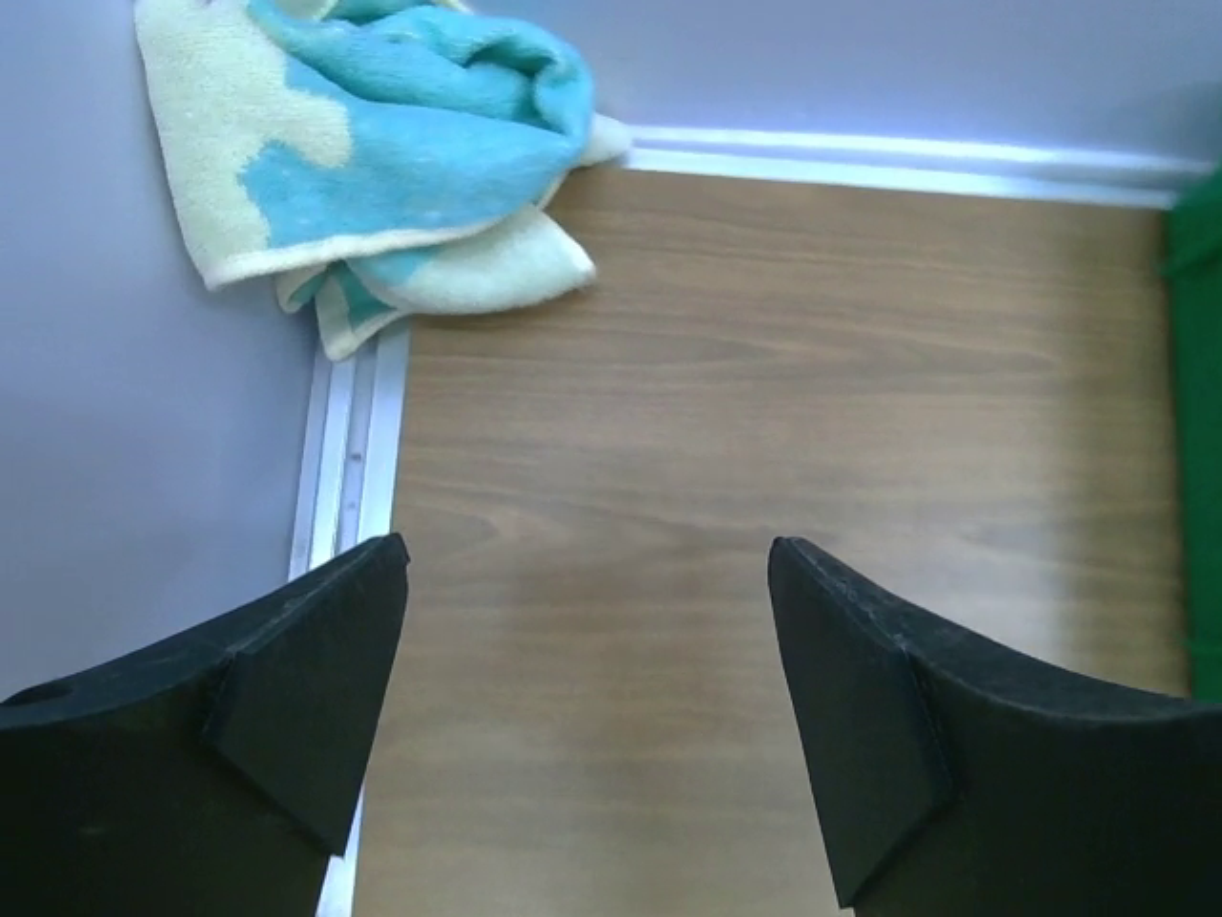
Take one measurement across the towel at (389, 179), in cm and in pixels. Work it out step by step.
Real size ≈ 11.5 cm
Edges: (168, 179), (562, 179)
Size in the image = 562 - 168 = 394 px
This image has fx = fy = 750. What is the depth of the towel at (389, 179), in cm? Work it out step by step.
Distance = focal length × real size / size in the image = 750 × 11.5 / 394 = 21.9 cm
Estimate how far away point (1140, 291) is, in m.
0.307
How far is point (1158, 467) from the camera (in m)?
0.297
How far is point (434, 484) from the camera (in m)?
0.291
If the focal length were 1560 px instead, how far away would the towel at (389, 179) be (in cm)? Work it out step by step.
Distance = focal length × real size / size in the image = 1560 × 11.5 / 394 = 45.5 cm
